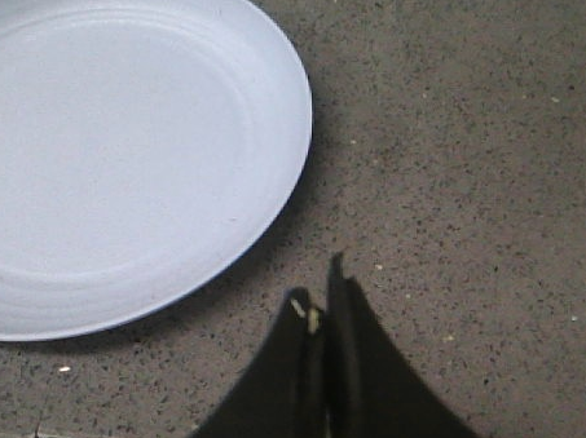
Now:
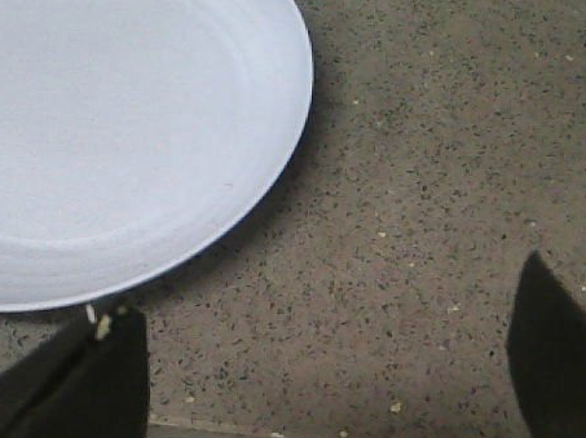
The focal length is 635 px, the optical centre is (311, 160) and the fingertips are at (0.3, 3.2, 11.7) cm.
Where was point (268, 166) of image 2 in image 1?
[270, 202]
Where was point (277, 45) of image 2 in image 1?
[278, 90]
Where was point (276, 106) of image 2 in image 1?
[277, 146]
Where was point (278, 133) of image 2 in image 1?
[280, 172]
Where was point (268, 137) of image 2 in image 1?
[270, 175]
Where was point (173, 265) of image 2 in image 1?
[178, 297]
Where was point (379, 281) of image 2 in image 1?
[377, 311]
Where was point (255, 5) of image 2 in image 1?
[257, 53]
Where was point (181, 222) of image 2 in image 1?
[187, 256]
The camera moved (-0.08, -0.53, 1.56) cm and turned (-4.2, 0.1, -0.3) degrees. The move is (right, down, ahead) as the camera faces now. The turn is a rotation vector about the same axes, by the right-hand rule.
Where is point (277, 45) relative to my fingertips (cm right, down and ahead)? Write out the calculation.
Match in image 1: (278, 90)
Lens distortion: small
With the camera's turn undone = (278, 90) rotated by (4.2, -0.1, 0.3) degrees = (277, 42)
Disparity in y = 42 - 45 = -3 px, too small to triangulate
Estimated depth ≈ 31.6 cm
Right of the camera = (x - centre x) × depth / focal length = (277 - 311) × 31.6 / 635 = -1.7 cm
Down from the camera = (y - centre y) × depth / focal length = (45 - 160) × 31.6 / 635 = -5.7 cm
From the fingertips = (right, down, depth) - fingertips = (-1.7, -5.7, 31.6) - (0.3, 3.2, 11.7) = (-2.0, -8.9, 19.9) cm
If I closed now, would that point be between the fingertips? no
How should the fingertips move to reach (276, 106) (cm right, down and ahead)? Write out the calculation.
Match in image 1: (277, 146)
Lens distortion: small
With the camera's turn undone = (277, 146) rotated by (4.2, -0.1, 0.3) degrees = (276, 99)
Disparity in y = 99 - 106 = -7 px, too small to triangulate
Estimated depth ≈ 30.1 cm
Right of the camera = (x - centre x) × depth / focal length = (276 - 311) × 30.1 / 635 = -1.7 cm
Down from the camera = (y - centre y) × depth / focal length = (106 - 160) × 30.1 / 635 = -2.6 cm
From the fingertips = (right, down, depth) - fingertips = (-1.7, -2.6, 30.1) - (0.3, 3.2, 11.7) = (-2.0, -5.8, 18.4) cm
If I closed now, would that point be between the fingertips? no
